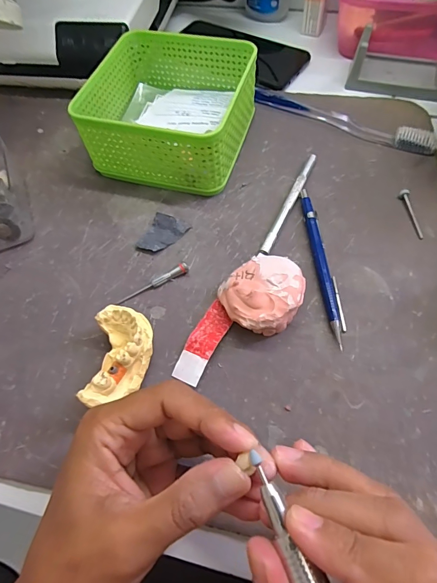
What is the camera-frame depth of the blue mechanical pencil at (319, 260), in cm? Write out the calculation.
Edge pixels: (301, 190), (341, 349)
Real size across the line of sight: about 12.4 cm
Size in pixels = sqrt((341 - 301)^2 + (349 - 190)^2) = 164 px
Focal length: about 360 px
Distance = focal length * real size / size in pixels = 360 * 12.4 / 164 = 27.2 cm
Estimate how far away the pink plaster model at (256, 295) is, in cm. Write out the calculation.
Edge pixels: (284, 257), (241, 326)
Real size across the line of sight: about 5.7 cm
Size in pixels = sqrt((284 - 241)^2 + (326 - 257)^2) = 81 px
Distance = focal length * real size / size in pixels = 360 * 5.7 / 81 = 25.3 cm
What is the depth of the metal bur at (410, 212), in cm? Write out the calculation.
Edge pixels: (404, 189), (420, 240)
Real size across the line of sight: about 4.3 cm
Size in pixels = sqrt((420 - 404)^2 + (240 - 189)^2) = 53 px
Distance = focal length * real size / size in pixels = 360 * 4.3 / 53 = 29.2 cm
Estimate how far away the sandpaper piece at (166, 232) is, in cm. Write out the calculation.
Edge pixels: (174, 216), (150, 253)
Real size across the line of sight: about 3.6 cm
Size in pixels = sqrt((174 - 150)^2 + (253 - 216)^2) = 44 px
Distance = focal length * real size / size in pixels = 360 * 3.6 / 44 = 29.5 cm
